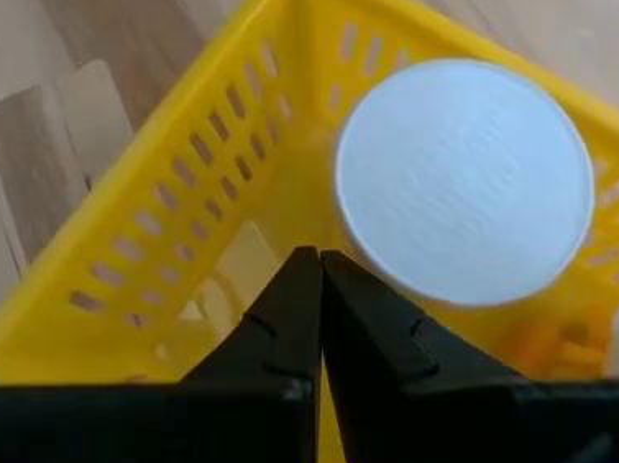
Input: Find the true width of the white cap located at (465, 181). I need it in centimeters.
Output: 4.2
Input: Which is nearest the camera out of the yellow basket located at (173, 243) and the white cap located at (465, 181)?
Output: white cap
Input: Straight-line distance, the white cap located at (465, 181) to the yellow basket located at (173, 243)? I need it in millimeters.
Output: 72
